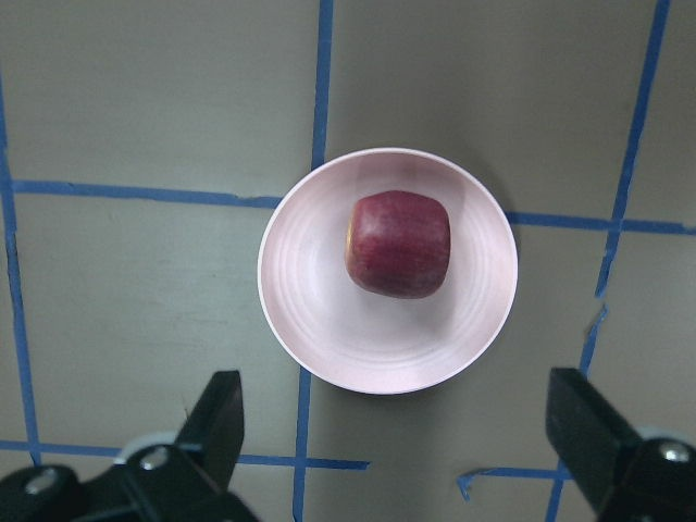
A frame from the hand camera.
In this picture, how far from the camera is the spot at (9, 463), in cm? 45.8
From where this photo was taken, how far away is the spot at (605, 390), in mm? 448
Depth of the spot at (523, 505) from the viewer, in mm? 481
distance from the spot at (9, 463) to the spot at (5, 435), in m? 0.030
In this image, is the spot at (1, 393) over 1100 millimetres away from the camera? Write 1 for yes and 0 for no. 0
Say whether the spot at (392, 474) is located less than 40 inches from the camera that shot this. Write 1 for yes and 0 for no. 1
